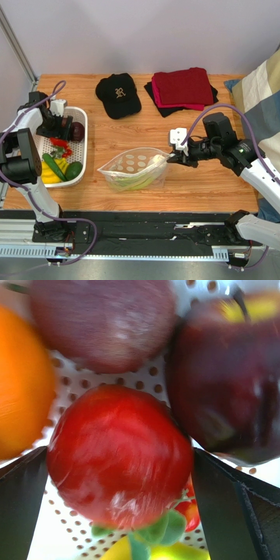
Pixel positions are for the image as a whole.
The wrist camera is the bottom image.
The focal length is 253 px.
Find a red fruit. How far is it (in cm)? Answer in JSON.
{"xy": [117, 426], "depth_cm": 11.3}
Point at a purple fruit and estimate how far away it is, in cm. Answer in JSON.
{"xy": [103, 321], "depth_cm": 9.4}
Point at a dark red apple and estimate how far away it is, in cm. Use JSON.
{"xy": [258, 373], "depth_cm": 8.5}
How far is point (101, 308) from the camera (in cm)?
9.2
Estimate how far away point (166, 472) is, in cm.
11.6
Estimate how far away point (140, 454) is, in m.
0.112
